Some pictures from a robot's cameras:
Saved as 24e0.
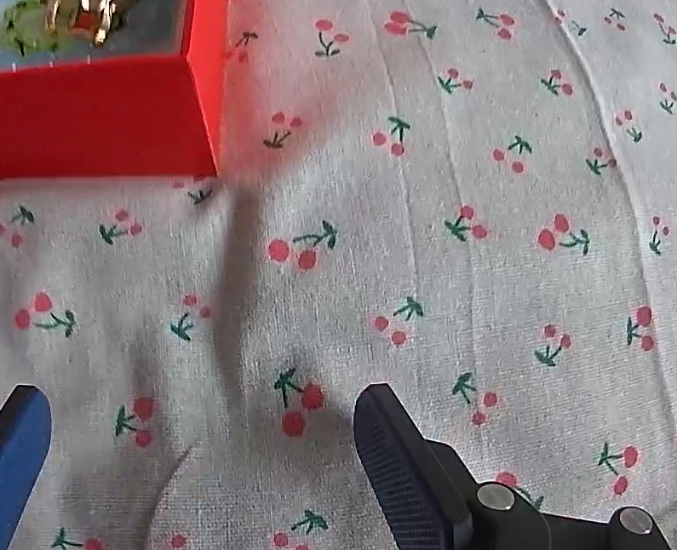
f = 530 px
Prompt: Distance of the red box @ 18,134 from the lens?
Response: 11.9 centimeters

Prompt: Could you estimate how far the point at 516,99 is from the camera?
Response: 16.4 centimeters

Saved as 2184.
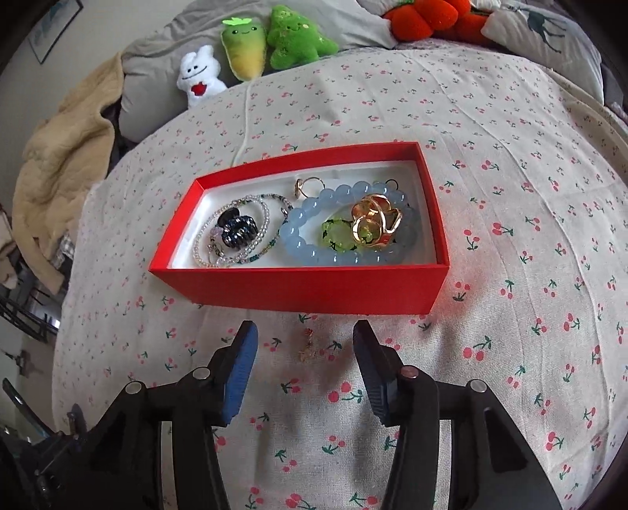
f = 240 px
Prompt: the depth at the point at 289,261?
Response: 13.6 centimeters

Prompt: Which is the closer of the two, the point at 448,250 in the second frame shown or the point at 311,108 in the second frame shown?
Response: the point at 448,250 in the second frame shown

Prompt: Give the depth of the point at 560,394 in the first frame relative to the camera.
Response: 14.1 centimeters

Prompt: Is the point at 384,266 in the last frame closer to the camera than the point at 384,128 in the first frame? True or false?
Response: true

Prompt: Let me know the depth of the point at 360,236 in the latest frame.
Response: 12.3 centimeters

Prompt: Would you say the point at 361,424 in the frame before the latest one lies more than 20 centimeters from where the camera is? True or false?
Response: false

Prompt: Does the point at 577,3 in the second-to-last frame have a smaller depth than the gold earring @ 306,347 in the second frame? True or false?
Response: false

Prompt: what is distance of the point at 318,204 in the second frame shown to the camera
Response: 14.5 centimeters

